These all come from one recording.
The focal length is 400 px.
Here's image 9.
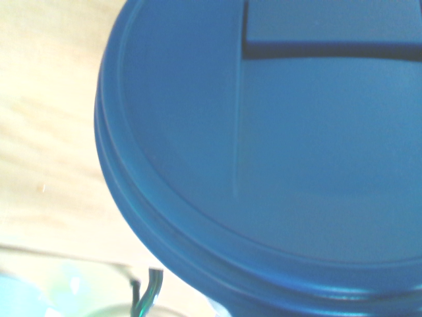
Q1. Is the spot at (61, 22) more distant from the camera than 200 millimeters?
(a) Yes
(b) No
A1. (a)

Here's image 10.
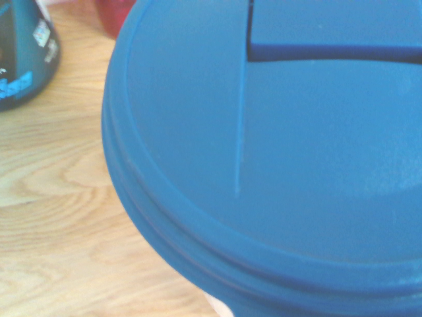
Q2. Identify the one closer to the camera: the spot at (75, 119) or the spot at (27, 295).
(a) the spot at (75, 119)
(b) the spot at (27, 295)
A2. (b)

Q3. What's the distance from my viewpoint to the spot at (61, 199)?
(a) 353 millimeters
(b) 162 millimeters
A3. (a)

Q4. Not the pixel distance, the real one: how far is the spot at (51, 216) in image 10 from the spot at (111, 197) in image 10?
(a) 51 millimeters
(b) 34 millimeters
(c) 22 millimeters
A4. (a)

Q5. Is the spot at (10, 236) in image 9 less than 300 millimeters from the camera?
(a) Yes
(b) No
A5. (b)

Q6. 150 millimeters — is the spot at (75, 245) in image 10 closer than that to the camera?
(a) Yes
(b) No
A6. (b)

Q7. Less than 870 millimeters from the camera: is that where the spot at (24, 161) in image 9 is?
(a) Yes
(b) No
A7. (a)

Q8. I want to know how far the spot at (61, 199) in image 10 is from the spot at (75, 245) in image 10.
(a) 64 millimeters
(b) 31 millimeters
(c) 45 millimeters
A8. (c)

